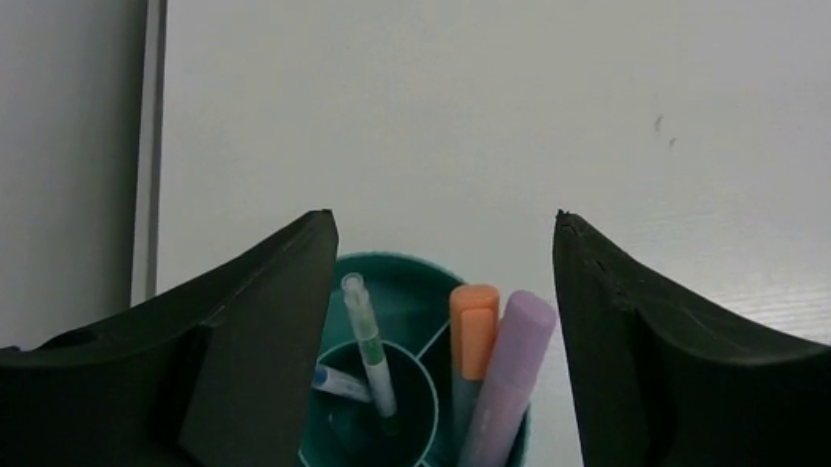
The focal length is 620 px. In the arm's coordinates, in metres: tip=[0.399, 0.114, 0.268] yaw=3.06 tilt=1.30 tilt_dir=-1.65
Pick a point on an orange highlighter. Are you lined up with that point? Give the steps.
Orange highlighter: pixel (472, 301)
Going straight down, the gripper lands at: (451, 324)
Gap right in the picture: about 0.010 m
Gap up in the picture: about 0.010 m
Picture right, in the arm's axes = (cos(yaw), sin(yaw)) = (cos(3.06), sin(3.06)) = (-0.997, 0.082)
Picture up, in the arm's axes = (-sin(yaw), cos(yaw)) = (-0.082, -0.997)
Move = gap right * picture right + gap up * picture up = 0.010 * (-0.997, 0.082) + 0.010 * (-0.082, -0.997) = (-0.011, -0.009) m
Target = tip + move = (0.399, 0.114) + (-0.011, -0.009) = (0.388, 0.105) m
Distance to move = sqrt((-0.011)^2 + (-0.009)^2) = 0.014 m
Lined up (within 0.02 m)? 0.014 < 0.02, so yes
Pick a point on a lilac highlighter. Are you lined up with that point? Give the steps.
Lilac highlighter: pixel (529, 320)
Going straight down, the gripper lands at: (451, 324)
Gap right in the picture: about 0.033 m
Gap up in the picture: about -0.002 m
Picture right, in the arm's axes = (cos(yaw), sin(yaw)) = (cos(3.06), sin(3.06)) = (-0.997, 0.082)
Picture up, in the arm's axes = (-sin(yaw), cos(yaw)) = (-0.082, -0.997)
Move = gap right * picture right + gap up * picture up = 0.033 * (-0.997, 0.082) + (-0.002) * (-0.082, -0.997) = (-0.033, 0.005) m
Target = tip + move = (0.399, 0.114) + (-0.033, 0.005) = (0.366, 0.119) m
Distance to move = sqrt((-0.033)^2 + 0.005^2) = 0.033 m
Lined up (within 0.02 m)? 0.033 >= 0.02, so no
